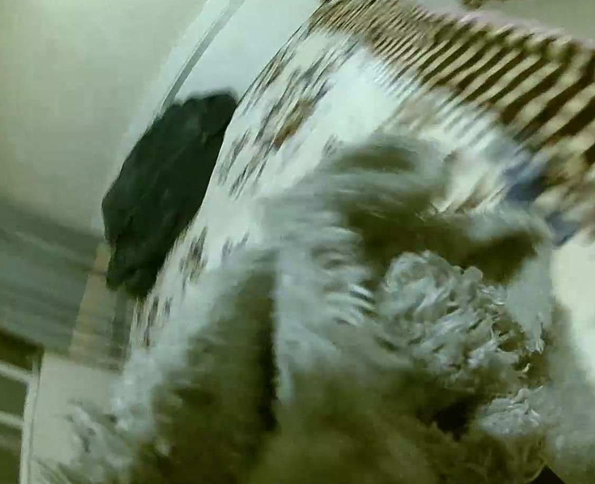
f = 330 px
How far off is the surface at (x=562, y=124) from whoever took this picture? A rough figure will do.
From where the picture was taken, the surface at (x=562, y=124) is about 166 millimetres away.

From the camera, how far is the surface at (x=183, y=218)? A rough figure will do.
From the viewpoint of this photo, the surface at (x=183, y=218) is 1112 millimetres away.

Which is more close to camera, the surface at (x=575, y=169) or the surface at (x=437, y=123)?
The surface at (x=575, y=169) and the surface at (x=437, y=123) differ in depth, and the closer of them is the surface at (x=575, y=169).

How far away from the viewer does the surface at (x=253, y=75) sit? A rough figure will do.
The range from the camera to the surface at (x=253, y=75) is 1496 millimetres.

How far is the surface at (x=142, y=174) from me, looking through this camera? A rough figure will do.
The camera is separated from the surface at (x=142, y=174) by 1268 millimetres.

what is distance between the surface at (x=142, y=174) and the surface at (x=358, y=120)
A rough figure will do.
The actual distance between the surface at (x=142, y=174) and the surface at (x=358, y=120) is close to 1150 millimetres.

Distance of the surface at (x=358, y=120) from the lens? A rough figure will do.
The camera depth at the surface at (x=358, y=120) is 394 millimetres.

